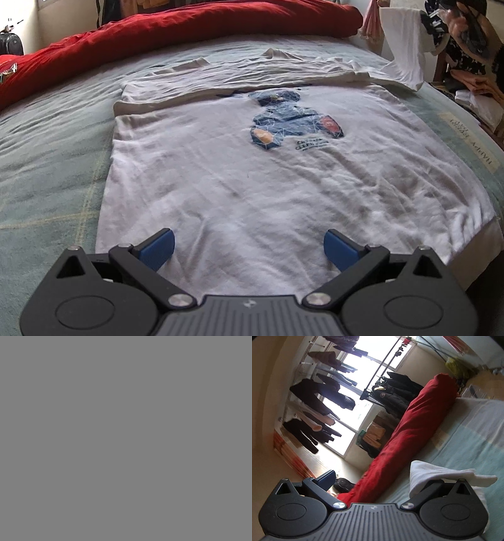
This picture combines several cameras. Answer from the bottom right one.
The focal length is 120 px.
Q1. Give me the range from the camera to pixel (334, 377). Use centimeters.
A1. That's 178.2 cm.

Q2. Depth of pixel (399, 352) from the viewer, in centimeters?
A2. The depth is 160.3 cm.

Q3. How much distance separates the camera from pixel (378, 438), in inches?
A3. Around 72.2 in.

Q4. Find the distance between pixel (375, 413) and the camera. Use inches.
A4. Approximately 90.6 in.

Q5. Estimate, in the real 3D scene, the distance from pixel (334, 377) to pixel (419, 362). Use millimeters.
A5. approx 1607 mm

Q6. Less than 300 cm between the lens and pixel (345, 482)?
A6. Yes.

